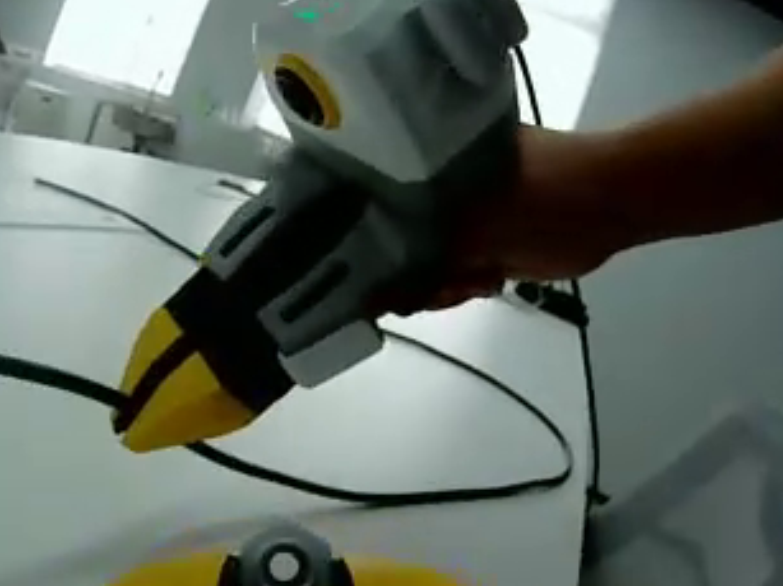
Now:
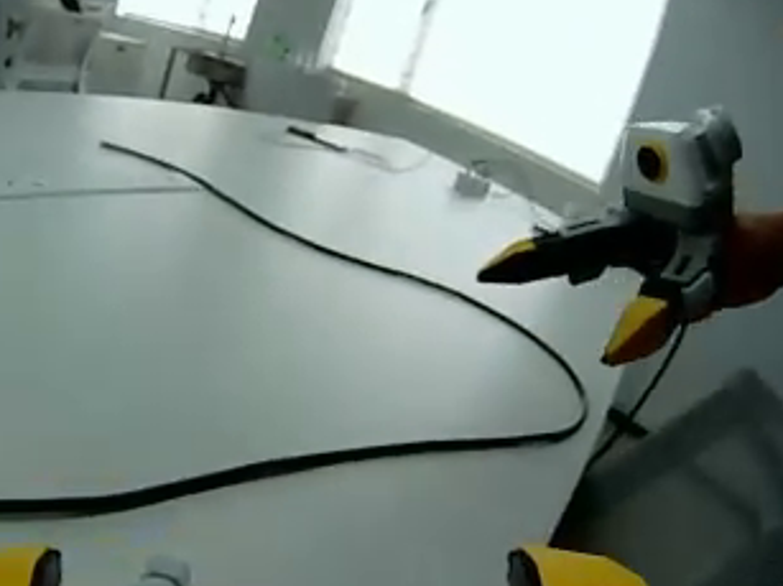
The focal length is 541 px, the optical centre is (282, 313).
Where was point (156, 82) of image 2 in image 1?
[81, 134]
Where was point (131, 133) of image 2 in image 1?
[65, 172]
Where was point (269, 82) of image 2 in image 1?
[195, 138]
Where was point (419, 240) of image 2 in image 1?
hidden
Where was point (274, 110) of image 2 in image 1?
[202, 164]
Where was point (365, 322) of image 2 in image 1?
hidden
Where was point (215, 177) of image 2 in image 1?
[152, 218]
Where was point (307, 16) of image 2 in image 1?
[235, 73]
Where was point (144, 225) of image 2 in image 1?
[88, 263]
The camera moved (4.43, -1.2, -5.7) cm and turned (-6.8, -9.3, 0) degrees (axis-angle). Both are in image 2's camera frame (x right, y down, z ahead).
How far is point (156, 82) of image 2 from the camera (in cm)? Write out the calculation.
In image 1: (81, 134)
Lens distortion: too large to triangulate
Estimated depth ≈ 361.3 cm
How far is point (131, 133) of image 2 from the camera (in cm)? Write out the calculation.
In image 1: (65, 172)
Lens distortion: too large to triangulate
Estimated depth ≈ 89.5 cm
